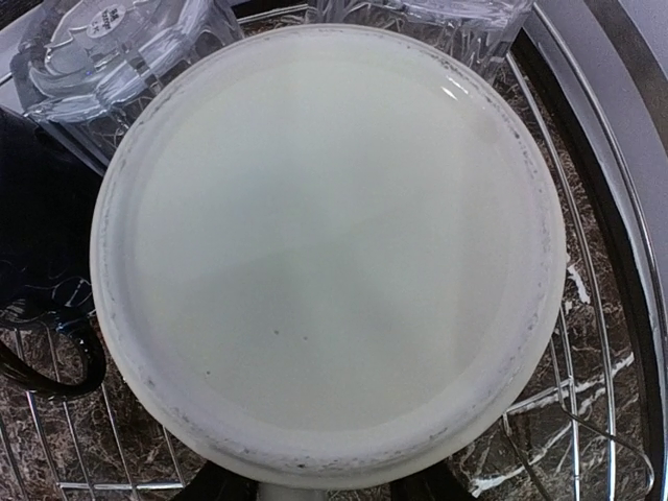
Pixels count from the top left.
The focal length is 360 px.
**Is the gap between the fingertips and the dark navy mug smaller than 0.18 m?**
Yes.

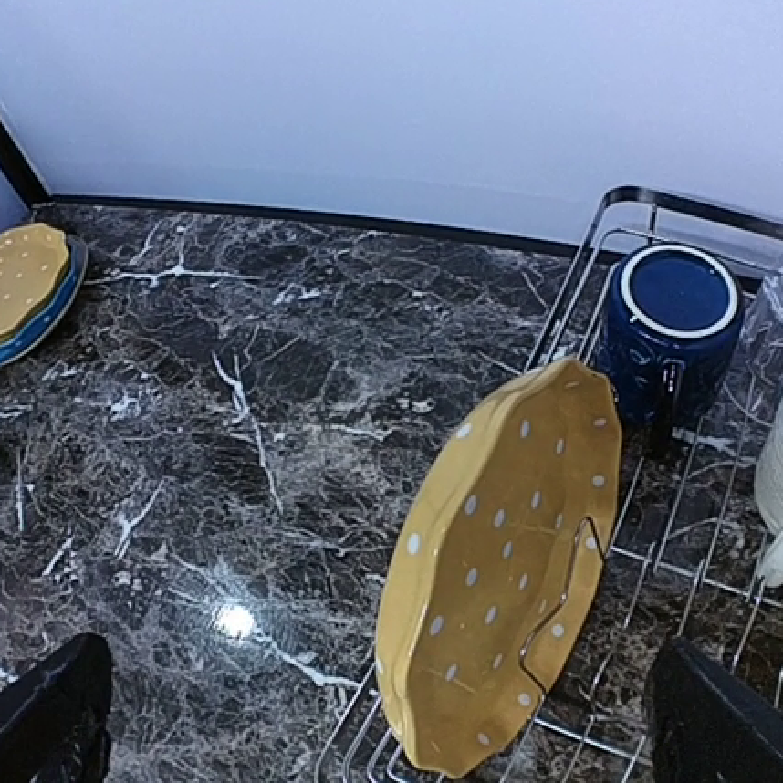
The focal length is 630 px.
**Is the gap between the fingertips and the dark navy mug smaller than 0.69 m?**
Yes.

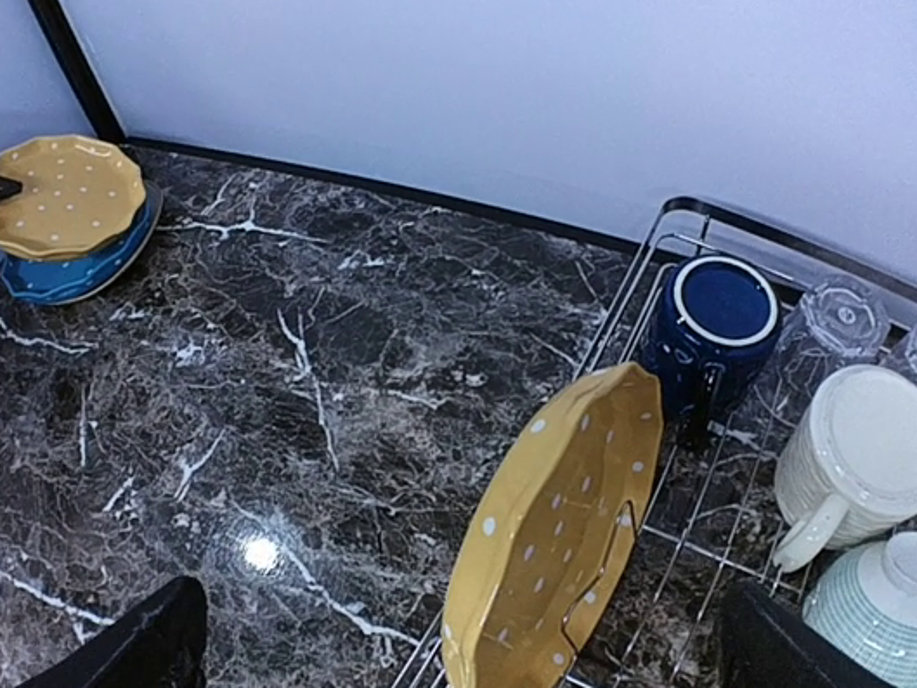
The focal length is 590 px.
**Is the gap between the fingertips and the dish rack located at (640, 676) smaller than 0.17 m?**
No.

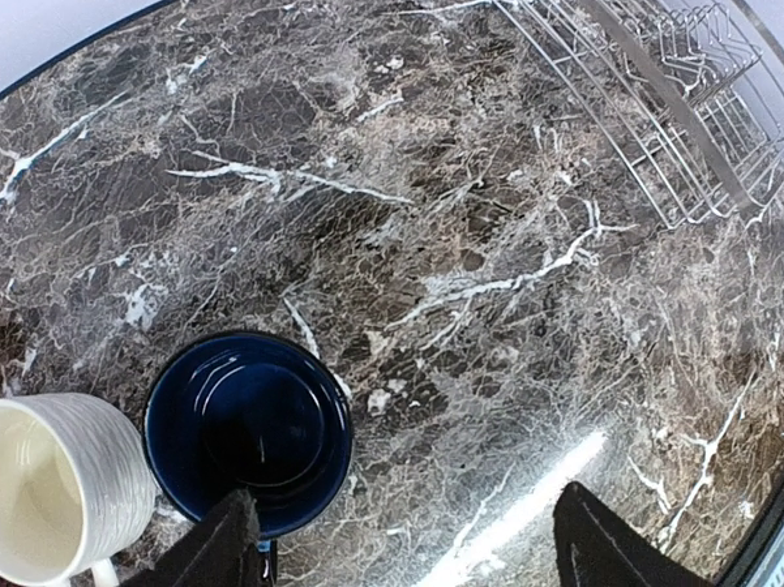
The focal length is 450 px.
**Is the gap between the fingertips and the navy mug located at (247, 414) smaller than 0.08 m?**
No.

